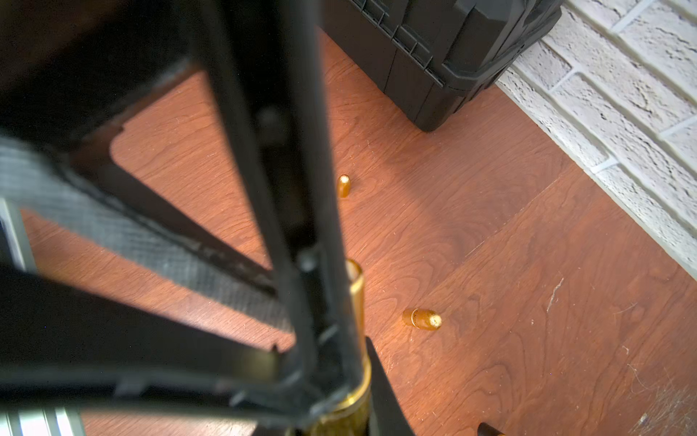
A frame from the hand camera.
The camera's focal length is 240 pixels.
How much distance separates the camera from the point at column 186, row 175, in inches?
13.4 in, roughly.

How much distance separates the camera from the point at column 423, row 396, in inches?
10.9 in, roughly.

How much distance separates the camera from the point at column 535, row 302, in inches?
12.5 in, roughly.

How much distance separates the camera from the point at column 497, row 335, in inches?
11.9 in, roughly.

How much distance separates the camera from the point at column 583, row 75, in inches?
14.1 in, roughly.

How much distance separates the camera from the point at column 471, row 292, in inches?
12.5 in, roughly.

